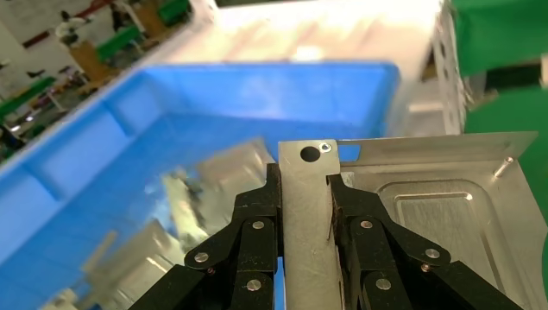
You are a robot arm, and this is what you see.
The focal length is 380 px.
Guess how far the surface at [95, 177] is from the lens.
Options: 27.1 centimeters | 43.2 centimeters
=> 43.2 centimeters
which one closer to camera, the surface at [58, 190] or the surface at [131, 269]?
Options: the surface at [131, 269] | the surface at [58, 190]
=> the surface at [131, 269]
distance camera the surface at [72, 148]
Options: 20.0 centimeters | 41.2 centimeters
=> 41.2 centimeters
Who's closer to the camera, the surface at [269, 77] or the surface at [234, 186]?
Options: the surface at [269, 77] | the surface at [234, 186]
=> the surface at [234, 186]
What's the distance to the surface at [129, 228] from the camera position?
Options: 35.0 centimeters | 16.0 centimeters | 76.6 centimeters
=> 35.0 centimeters
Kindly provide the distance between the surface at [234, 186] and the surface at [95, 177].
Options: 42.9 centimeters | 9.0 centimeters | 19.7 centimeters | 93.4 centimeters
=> 19.7 centimeters
